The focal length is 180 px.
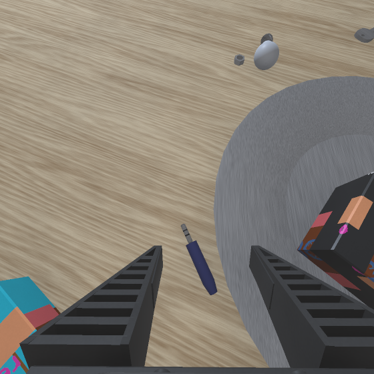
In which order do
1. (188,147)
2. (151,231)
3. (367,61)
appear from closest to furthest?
(151,231), (188,147), (367,61)

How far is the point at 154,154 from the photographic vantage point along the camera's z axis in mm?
150

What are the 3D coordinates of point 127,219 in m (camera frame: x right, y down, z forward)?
(-0.044, 0.024, 0.131)

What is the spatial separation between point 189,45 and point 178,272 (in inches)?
9.18

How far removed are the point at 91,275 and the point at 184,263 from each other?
6.3 cm

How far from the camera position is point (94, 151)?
0.151 m

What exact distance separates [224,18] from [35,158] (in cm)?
26.3

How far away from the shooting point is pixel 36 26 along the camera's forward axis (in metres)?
0.209

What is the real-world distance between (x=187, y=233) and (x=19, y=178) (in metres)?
0.144

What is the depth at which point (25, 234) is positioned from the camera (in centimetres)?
12.7

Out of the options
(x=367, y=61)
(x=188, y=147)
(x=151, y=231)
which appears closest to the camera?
(x=151, y=231)

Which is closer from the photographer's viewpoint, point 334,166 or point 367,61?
point 334,166

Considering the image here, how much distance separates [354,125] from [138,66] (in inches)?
8.47

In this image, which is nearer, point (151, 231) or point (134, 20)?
point (151, 231)

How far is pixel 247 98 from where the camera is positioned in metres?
0.172

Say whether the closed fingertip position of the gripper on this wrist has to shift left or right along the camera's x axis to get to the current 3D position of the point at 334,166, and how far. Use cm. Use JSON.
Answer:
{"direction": "right", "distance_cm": 11.0}

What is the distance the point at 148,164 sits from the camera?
0.147m

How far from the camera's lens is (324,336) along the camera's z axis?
0.050 meters

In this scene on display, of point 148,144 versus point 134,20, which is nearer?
point 148,144

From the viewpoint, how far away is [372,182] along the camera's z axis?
104 mm

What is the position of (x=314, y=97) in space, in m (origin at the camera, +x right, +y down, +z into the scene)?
(0.114, -0.080, 0.156)

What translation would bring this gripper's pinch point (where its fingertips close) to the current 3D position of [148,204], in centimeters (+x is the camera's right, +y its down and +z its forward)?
(-4.1, -2.8, 3.1)

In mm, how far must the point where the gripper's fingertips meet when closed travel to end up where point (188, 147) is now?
90

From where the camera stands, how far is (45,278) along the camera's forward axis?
0.118 metres

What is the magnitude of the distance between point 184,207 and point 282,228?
72mm

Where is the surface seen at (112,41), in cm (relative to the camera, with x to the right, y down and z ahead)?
(-8.5, -16.6, 20.0)
